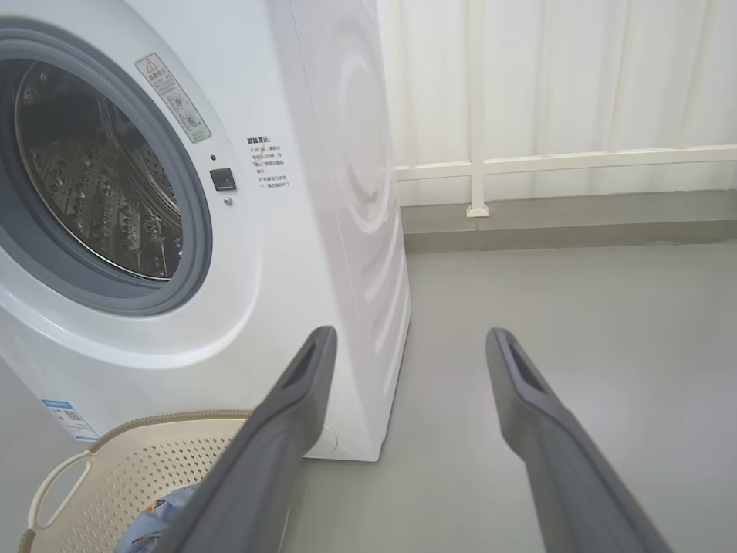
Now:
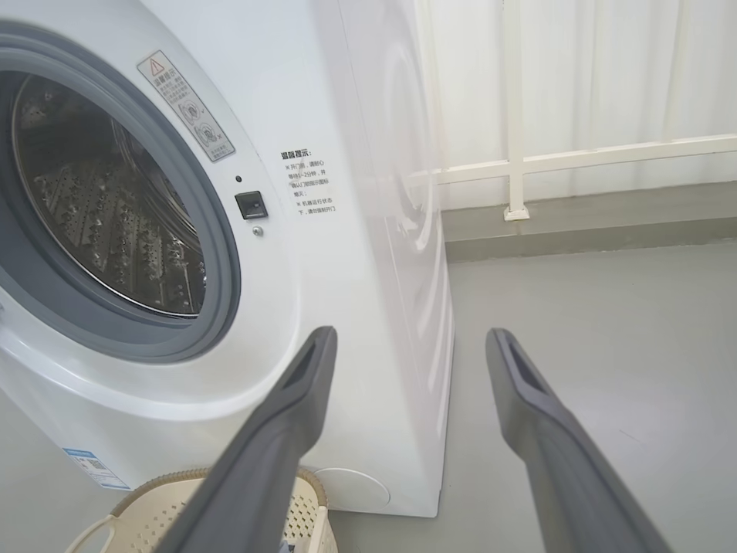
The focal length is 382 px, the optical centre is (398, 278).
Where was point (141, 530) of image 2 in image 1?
[113, 468]
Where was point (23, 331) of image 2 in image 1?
[13, 286]
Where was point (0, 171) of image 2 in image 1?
[3, 141]
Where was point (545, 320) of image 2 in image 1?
[493, 307]
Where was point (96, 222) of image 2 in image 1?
[81, 194]
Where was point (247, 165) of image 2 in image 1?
[220, 147]
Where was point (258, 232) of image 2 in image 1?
[228, 202]
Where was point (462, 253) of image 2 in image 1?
[424, 245]
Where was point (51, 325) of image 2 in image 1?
[40, 280]
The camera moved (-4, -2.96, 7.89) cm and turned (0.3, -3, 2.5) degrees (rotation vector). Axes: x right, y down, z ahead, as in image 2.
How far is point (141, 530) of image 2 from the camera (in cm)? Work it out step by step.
Same point in image 1: (113, 468)
Lens distortion: too large to triangulate
Depth: about 46.8 cm
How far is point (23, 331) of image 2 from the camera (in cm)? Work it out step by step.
Same point in image 1: (13, 286)
Lens distortion: too large to triangulate
Depth: about 44.5 cm
